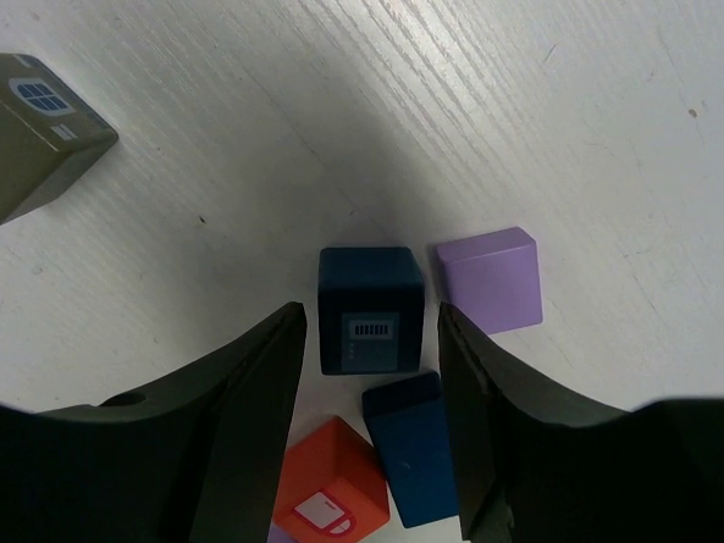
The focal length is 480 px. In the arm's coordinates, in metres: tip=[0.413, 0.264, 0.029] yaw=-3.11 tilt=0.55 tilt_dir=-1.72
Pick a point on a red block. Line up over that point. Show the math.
Red block: pixel (324, 492)
Where the gripper would land: (370, 314)
Gap right in the picture ≈ -0.017 m
Gap up in the picture ≈ -0.058 m
Picture right, in the arm's axes = (cos(yaw), sin(yaw)) = (cos(-3.11), sin(-3.11)) = (-1.000, -0.032)
Picture up, in the arm's axes = (-sin(yaw), cos(yaw)) = (0.032, -1.000)
Move = gap right × picture right + gap up × picture up = -0.017 × (-1.000, -0.032) + (-0.058) × (0.032, -1.000) = (0.015, 0.059) m
New position = tip + move = (0.413, 0.264) + (0.015, 0.059) = (0.428, 0.323) m
Distance to move = √(0.015² + 0.059²) = 0.061 m
Lined up to begin with (within 0.02 m)? 0.061 ≥ 0.02, so no
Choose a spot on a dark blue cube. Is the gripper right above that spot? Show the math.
Dark blue cube: pixel (370, 309)
Where the gripper would land: (370, 314)
Gap right in the picture ≈ -0.001 m
Gap up in the picture ≈ 0.009 m
Picture right, in the arm's axes = (cos(yaw), sin(yaw)) = (cos(-3.11), sin(-3.11)) = (-1.000, -0.032)
Picture up, in the arm's axes = (-sin(yaw), cos(yaw)) = (0.032, -1.000)
Move = gap right × picture right + gap up × picture up = -0.001 × (-1.000, -0.032) + 0.009 × (0.032, -1.000) = (0.001, -0.009) m
New position = tip + move = (0.413, 0.264) + (0.001, -0.009) = (0.414, 0.255) m
Distance to move = √(0.001² + (-0.009)²) = 0.009 m
Lined up (within 0.02 m)? 0.009 < 0.02, so yes
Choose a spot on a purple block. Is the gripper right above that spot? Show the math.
Purple block: pixel (491, 281)
Where the gripper would land: (370, 314)
Gap right in the picture ≈ 0.037 m
Gap up in the picture ≈ 0.009 m
Picture right, in the arm's axes = (cos(yaw), sin(yaw)) = (cos(-3.11), sin(-3.11)) = (-1.000, -0.032)
Picture up, in the arm's axes = (-sin(yaw), cos(yaw)) = (0.032, -1.000)
Move = gap right × picture right + gap up × picture up = 0.037 × (-1.000, -0.032) + 0.009 × (0.032, -1.000) = (-0.037, -0.010) m
New position = tip + move = (0.413, 0.264) + (-0.037, -0.010) = (0.376, 0.254) m
Distance to move = √((-0.037)² + (-0.010)²) = 0.038 m
Lined up (within 0.02 m)? 0.038 ≥ 0.02, so no
